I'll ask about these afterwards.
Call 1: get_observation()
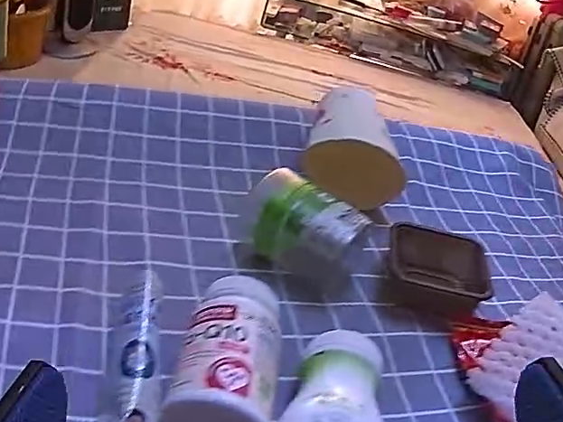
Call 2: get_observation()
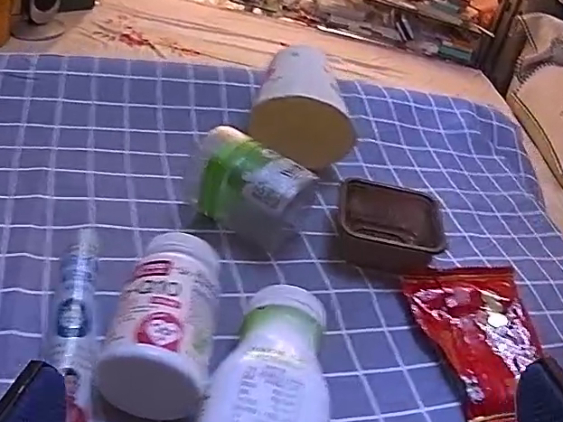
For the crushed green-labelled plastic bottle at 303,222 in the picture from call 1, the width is 7.3 cm.
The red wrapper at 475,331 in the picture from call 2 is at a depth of 30.5 cm.
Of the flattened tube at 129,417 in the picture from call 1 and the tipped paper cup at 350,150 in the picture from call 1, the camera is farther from the tipped paper cup.
